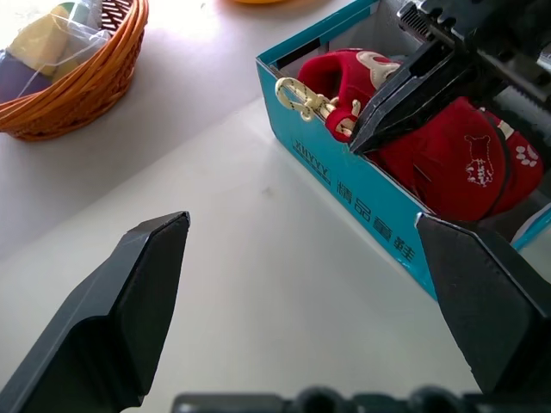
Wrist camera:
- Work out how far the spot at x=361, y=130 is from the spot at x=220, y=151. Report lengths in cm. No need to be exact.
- Best guess: 17 centimeters.
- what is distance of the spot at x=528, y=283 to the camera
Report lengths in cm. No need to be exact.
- Approximately 6 centimeters.
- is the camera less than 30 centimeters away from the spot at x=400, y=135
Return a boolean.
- True
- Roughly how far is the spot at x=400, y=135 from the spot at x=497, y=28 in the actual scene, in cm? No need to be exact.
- 6 centimeters or so.
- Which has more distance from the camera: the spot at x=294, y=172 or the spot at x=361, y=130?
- The spot at x=294, y=172 is further away.
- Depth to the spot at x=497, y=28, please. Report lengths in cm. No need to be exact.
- Depth: 14 centimeters.
